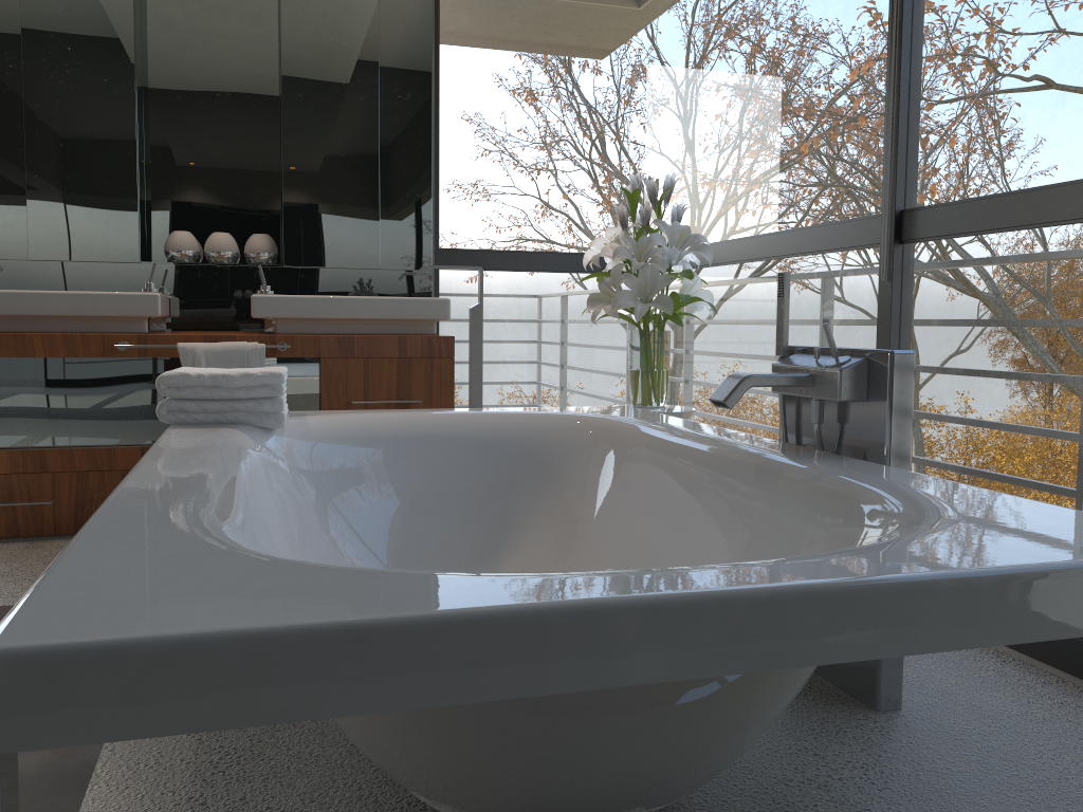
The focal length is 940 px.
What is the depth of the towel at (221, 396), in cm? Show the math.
Endpoints: (158, 393), (286, 393)
Real size ≈ 33.2 cm
Size in pixels = 286 - 158 = 128 px
Distance = focal length × real size / size in pixels = 940 × 33.2 / 128 = 243.8 cm
